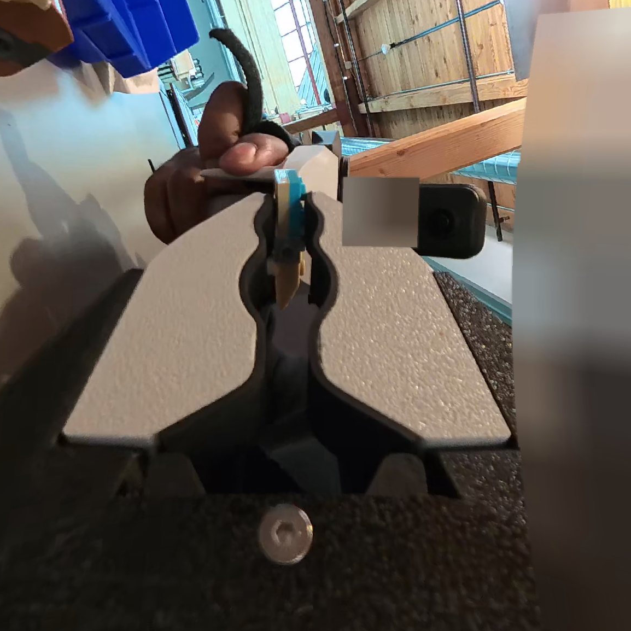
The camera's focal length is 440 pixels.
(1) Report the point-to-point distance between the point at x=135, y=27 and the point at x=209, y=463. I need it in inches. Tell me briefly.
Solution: Somewhere around 15.9 inches.
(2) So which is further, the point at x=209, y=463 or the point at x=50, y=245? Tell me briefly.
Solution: The point at x=50, y=245 is the farther one.
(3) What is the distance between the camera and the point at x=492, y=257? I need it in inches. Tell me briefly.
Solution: It's about 139.1 inches away.
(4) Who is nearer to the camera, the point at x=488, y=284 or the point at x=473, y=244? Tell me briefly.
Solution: The point at x=473, y=244 sits closer.
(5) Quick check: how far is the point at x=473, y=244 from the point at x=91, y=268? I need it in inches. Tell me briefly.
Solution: About 8.4 inches apart.
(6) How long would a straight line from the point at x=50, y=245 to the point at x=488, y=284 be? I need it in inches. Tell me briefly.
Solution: That's roughly 129.7 inches.
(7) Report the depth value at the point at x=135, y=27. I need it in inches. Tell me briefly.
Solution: 13.2 inches or so.
